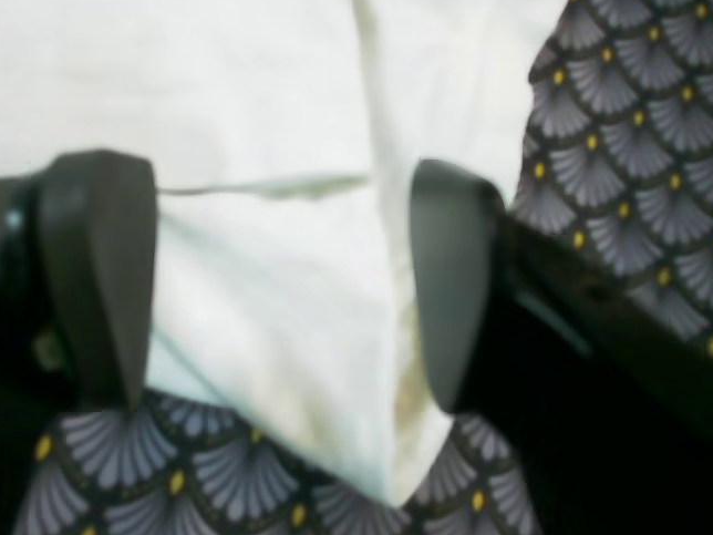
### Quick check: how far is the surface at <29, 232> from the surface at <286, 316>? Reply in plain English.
Roughly 4.0 inches in a straight line.

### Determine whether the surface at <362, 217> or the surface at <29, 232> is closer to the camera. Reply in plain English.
The surface at <29, 232>, I think.

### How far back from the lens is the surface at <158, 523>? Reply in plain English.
Its depth is about 6.7 inches.

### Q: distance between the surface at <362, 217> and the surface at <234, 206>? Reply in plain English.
Just about 1.5 inches.

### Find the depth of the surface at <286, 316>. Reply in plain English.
Looks like 6.8 inches.

